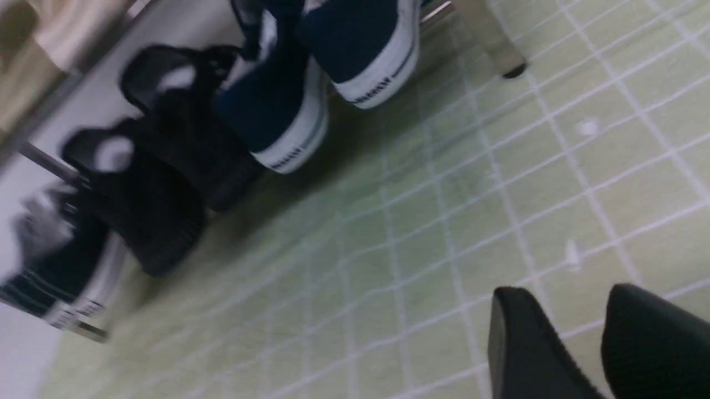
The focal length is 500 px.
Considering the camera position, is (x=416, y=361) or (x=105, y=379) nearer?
(x=416, y=361)

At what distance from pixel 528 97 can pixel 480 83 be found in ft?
0.194

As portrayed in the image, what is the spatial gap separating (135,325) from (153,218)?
0.207 m

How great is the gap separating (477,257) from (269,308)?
0.213 m

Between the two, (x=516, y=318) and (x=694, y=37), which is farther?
(x=694, y=37)

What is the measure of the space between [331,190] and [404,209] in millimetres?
111

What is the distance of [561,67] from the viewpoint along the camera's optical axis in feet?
1.208

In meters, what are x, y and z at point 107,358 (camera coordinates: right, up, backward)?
(-0.317, -0.198, -0.648)

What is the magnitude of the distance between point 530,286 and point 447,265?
63 mm

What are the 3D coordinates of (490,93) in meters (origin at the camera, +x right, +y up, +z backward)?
(0.109, 0.089, -0.406)

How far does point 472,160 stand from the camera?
1.232 ft

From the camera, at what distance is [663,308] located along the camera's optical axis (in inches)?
4.09

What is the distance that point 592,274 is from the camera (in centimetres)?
26.5

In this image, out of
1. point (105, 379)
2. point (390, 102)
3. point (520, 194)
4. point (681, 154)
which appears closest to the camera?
point (681, 154)

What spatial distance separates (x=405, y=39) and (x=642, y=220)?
206 mm

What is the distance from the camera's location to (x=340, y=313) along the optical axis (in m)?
0.387

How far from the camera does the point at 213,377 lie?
1.511ft

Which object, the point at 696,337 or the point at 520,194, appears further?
the point at 520,194

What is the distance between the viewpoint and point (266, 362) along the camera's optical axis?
41.9 cm

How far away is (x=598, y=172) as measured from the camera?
0.296 metres

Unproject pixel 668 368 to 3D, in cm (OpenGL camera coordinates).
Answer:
(5.9, -3.1, -9.5)

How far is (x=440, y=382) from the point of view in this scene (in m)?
0.295

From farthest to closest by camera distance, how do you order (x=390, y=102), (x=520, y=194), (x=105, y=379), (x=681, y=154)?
1. (x=105, y=379)
2. (x=390, y=102)
3. (x=520, y=194)
4. (x=681, y=154)
